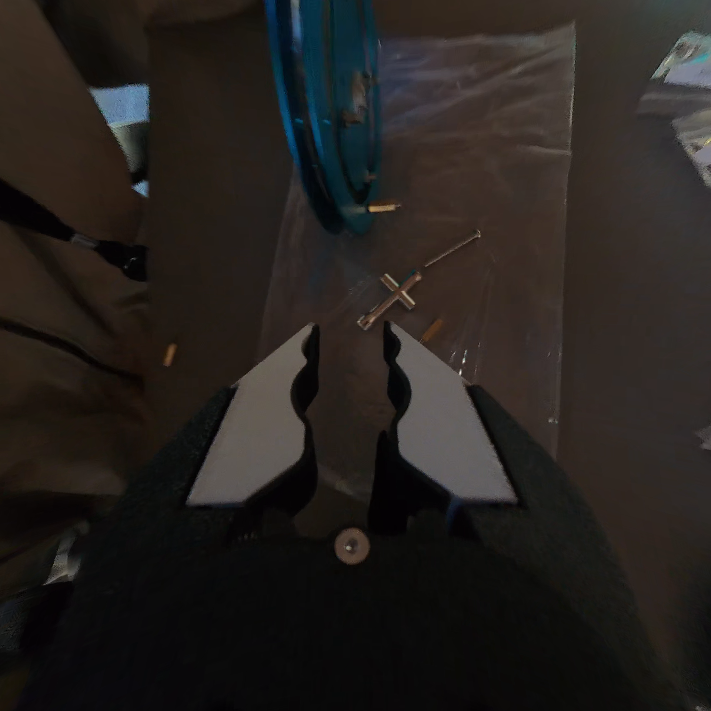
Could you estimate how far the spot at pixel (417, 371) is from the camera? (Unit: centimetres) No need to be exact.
It's about 10 centimetres away.
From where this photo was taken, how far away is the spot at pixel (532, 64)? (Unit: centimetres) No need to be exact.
Roughly 20 centimetres.
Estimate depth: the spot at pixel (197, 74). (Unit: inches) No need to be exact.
The spot at pixel (197, 74) sits about 10 inches away.
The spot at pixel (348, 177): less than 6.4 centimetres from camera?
no
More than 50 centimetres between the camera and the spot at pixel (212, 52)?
no
